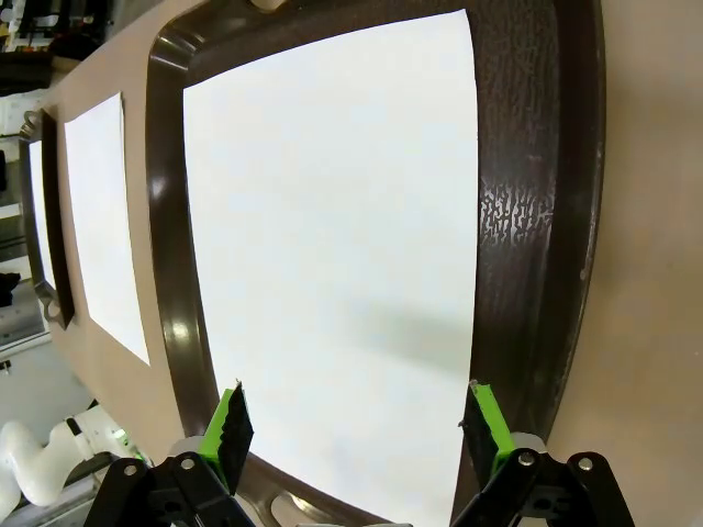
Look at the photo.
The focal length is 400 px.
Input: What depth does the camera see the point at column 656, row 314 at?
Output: 12.7 centimetres
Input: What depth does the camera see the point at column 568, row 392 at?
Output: 15.5 centimetres
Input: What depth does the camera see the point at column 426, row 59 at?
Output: 15.2 centimetres
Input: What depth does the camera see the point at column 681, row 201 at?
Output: 11.3 centimetres
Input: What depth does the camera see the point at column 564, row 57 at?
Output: 11.9 centimetres
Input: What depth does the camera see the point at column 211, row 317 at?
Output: 29.1 centimetres
